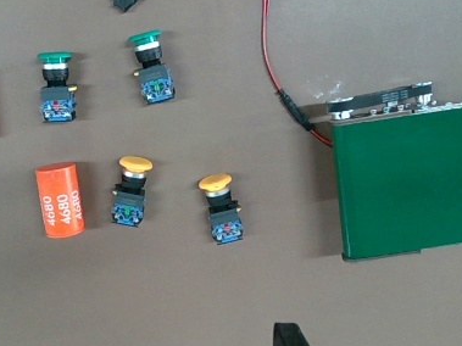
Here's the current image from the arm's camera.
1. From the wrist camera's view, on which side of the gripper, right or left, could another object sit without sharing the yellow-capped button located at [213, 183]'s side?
Left
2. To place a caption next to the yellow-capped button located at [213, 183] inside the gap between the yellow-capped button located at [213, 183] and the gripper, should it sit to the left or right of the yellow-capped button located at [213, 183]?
Left
